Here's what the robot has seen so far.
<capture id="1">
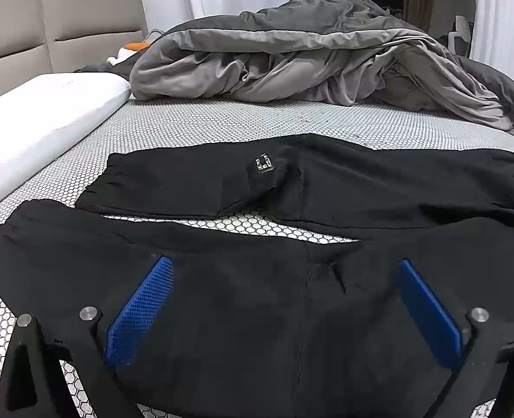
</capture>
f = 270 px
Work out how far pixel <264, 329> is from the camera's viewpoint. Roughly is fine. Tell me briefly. 15 centimetres, roughly.
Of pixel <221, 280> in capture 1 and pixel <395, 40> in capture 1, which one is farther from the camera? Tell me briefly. It's pixel <395, 40> in capture 1.
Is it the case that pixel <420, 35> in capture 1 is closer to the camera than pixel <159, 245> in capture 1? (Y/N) N
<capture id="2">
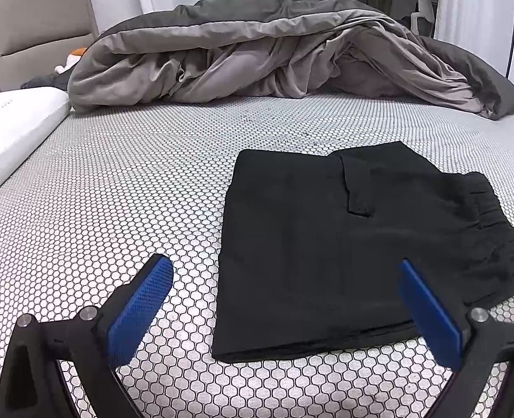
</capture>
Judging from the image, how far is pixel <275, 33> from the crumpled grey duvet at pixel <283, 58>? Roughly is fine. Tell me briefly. That's roughly 7 centimetres.
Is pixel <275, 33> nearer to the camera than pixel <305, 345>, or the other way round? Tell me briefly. Pixel <305, 345> is nearer.
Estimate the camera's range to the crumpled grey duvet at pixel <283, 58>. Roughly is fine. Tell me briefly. Close to 63 centimetres.
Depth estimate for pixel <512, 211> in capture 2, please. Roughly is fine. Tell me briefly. 33 centimetres from the camera.
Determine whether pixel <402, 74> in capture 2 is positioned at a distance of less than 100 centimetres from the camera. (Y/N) Y
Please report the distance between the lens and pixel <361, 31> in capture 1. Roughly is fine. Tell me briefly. The camera is 48 centimetres from pixel <361, 31> in capture 1.
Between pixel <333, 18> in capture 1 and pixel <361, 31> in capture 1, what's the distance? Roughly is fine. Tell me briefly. Looks like 7 centimetres.
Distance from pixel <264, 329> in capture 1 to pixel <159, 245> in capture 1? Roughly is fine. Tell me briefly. Looks like 11 centimetres.
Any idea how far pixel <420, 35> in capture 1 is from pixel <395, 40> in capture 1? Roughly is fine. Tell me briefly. Approximately 7 centimetres.
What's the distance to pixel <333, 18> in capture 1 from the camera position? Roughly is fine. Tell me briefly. Approximately 48 centimetres.
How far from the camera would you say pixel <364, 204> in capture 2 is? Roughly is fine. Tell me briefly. Pixel <364, 204> in capture 2 sits about 33 centimetres away.
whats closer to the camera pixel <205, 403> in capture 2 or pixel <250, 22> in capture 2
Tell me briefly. Pixel <205, 403> in capture 2 is nearer the lens.
